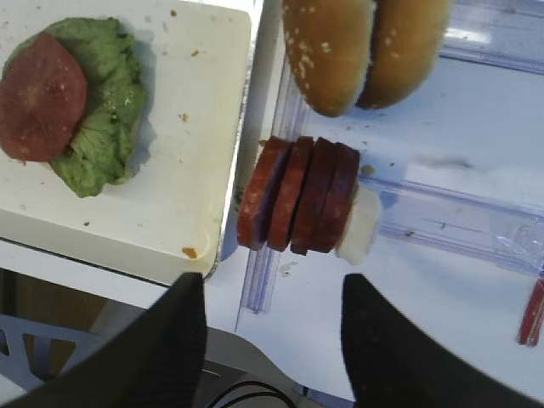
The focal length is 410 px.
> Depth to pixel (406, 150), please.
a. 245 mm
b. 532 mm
a.
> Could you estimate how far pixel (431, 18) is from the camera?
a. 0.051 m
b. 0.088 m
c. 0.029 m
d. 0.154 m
d.
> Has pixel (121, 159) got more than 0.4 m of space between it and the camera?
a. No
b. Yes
a.
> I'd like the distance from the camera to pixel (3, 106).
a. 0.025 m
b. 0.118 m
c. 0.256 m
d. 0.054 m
c.
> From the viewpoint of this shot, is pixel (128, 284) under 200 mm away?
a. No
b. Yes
a.
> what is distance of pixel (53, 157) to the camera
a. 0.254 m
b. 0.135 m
a.
